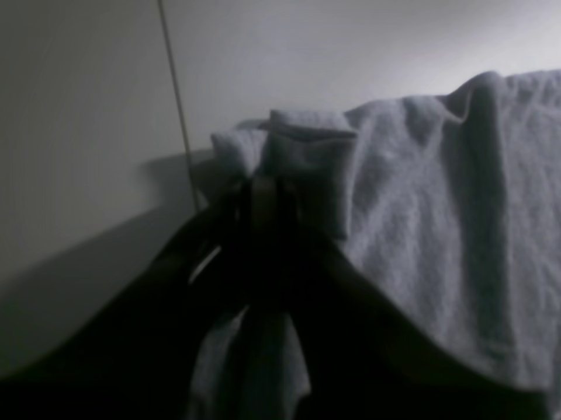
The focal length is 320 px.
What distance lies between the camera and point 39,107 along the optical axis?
3.63 inches

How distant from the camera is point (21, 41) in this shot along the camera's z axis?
92 mm

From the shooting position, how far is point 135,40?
0.104 m

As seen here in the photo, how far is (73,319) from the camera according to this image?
94 mm

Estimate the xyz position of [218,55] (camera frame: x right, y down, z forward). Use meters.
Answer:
(-0.023, -0.057, 0.115)

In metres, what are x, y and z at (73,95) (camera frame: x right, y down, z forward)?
(-0.065, -0.036, 0.096)

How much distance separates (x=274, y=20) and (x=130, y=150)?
0.249 feet

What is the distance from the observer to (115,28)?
0.102 meters

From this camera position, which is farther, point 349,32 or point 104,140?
point 349,32

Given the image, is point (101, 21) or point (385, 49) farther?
point (385, 49)

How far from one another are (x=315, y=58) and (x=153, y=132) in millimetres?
72

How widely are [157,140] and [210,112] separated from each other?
22 mm

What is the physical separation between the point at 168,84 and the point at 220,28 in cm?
3.0

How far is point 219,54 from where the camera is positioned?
11.6 cm

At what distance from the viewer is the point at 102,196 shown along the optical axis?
0.098 m

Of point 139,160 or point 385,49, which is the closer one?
point 139,160

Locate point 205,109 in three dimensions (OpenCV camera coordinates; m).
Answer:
(-0.027, -0.036, 0.113)

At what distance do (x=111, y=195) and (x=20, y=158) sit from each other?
0.089 ft

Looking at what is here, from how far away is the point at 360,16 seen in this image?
139 mm

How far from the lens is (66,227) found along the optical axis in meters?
0.093

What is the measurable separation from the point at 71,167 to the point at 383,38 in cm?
13.5
